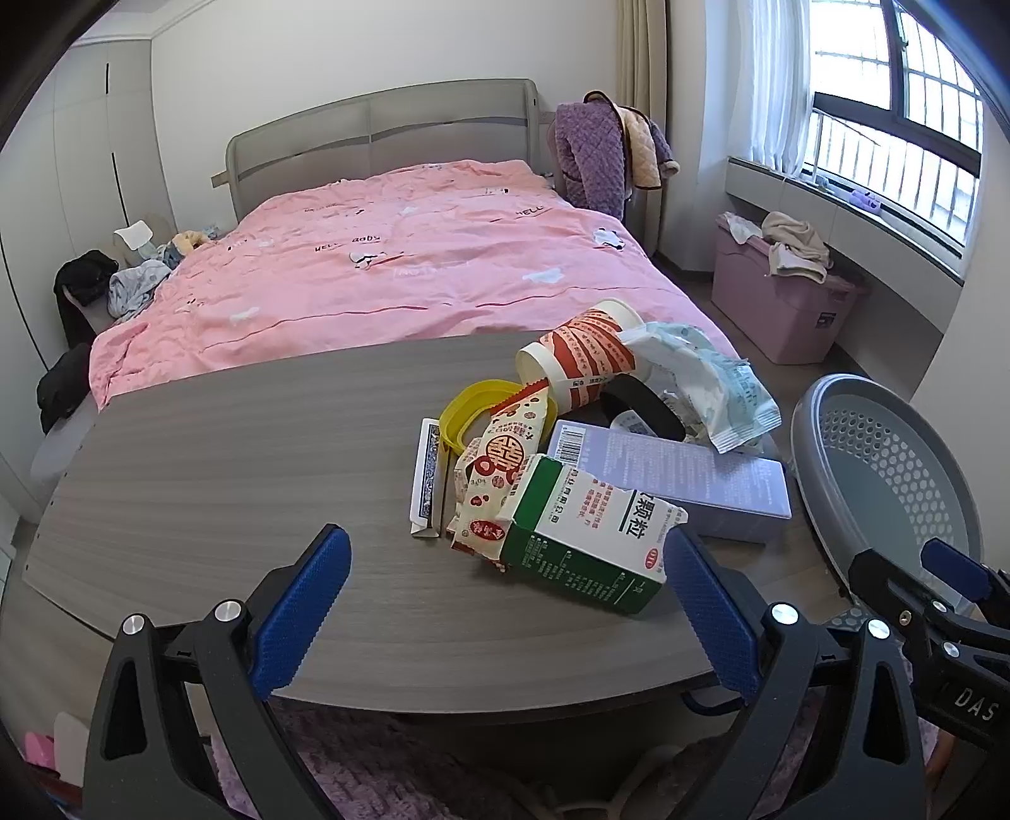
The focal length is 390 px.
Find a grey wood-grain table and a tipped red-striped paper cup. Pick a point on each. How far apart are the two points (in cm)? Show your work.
Grey wood-grain table: at (221, 480), depth ≈ 24.5 cm
Tipped red-striped paper cup: at (581, 360), depth ≈ 24.8 cm
Gap in the image plane ≈ 28.7 cm
Depth gap = 24.8 − 24.5 = 0.3 cm
Distance = √(gap in the image plane² + depth gap²) = √(28.7² + 0.3²) = 28.7 cm
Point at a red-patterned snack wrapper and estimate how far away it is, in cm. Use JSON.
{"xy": [499, 480], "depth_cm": 20.8}
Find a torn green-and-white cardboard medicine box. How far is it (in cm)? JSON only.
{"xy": [588, 543], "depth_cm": 16.8}
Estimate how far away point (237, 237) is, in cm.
133.5
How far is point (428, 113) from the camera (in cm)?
158.3
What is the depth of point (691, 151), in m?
1.447
